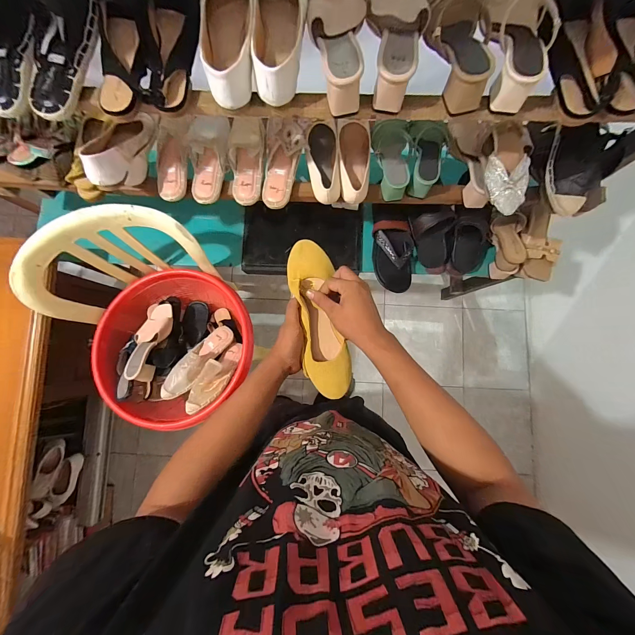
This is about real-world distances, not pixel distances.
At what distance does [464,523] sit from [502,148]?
2.198 ft

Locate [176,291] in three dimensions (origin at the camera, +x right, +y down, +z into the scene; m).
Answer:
(-0.499, -0.093, 1.004)

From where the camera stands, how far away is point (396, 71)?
1.337 ft

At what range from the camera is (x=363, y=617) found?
0.581 feet

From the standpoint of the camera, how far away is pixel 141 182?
67.2 cm

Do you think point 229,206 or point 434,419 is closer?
point 434,419

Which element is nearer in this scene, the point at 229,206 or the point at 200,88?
the point at 200,88

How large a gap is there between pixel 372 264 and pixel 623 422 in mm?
1119

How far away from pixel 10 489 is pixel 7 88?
83.5cm

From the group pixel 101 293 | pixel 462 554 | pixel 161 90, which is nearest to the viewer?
pixel 462 554

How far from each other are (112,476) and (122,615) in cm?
151.9

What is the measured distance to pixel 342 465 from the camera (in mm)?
322

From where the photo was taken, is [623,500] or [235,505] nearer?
[235,505]

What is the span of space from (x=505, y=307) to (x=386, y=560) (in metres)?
1.607

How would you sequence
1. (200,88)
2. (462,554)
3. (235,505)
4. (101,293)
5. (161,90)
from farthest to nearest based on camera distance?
(101,293) → (200,88) → (161,90) → (235,505) → (462,554)

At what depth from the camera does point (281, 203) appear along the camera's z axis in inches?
25.92

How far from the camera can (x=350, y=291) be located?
432 millimetres

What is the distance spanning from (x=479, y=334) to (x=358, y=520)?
1.411m

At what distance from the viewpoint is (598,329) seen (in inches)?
42.76

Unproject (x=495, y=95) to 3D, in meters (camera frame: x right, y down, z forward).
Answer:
(0.273, -0.341, 0.436)

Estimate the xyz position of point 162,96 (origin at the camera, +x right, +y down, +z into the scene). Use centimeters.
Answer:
(-23.6, -33.6, 43.2)

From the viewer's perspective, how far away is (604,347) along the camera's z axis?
1054 millimetres

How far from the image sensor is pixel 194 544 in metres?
0.249
